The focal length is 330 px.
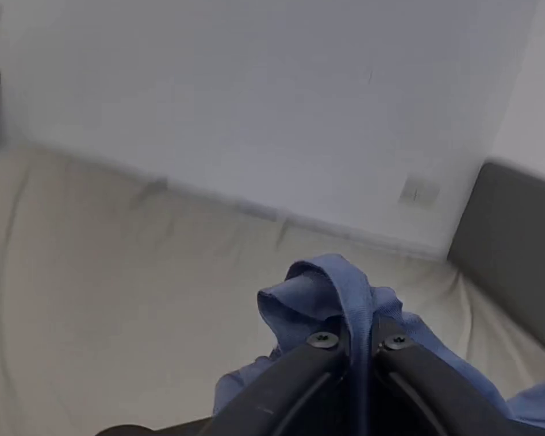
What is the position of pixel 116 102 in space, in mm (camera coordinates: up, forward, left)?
(423, 1174, 639)

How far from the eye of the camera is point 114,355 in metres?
0.546

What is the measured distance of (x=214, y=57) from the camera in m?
1.115

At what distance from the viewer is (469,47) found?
106.4 cm

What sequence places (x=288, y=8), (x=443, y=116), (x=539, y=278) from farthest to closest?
(x=443, y=116) > (x=288, y=8) > (x=539, y=278)

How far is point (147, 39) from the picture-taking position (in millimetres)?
1086

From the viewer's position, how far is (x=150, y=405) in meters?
0.479

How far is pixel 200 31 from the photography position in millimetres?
1079

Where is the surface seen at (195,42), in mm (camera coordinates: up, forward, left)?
(630, 1093, 319)

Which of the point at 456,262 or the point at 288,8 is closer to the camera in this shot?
the point at 288,8

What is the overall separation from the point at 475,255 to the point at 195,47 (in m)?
1.377

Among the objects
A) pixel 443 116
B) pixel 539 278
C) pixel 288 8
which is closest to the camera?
pixel 539 278

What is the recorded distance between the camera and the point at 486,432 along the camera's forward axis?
47mm

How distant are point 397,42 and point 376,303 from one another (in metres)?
1.275

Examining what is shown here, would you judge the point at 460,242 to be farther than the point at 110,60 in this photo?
Yes

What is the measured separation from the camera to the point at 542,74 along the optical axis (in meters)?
0.912

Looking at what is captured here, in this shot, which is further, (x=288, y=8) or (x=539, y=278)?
(x=288, y=8)

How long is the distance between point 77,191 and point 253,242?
0.652m

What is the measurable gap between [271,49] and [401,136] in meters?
0.625

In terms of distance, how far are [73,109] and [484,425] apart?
4.944 feet

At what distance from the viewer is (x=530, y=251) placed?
0.850 metres

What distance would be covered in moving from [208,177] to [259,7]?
676 mm

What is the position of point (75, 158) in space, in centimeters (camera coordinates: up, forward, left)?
(21.9, 125.6, 85.6)
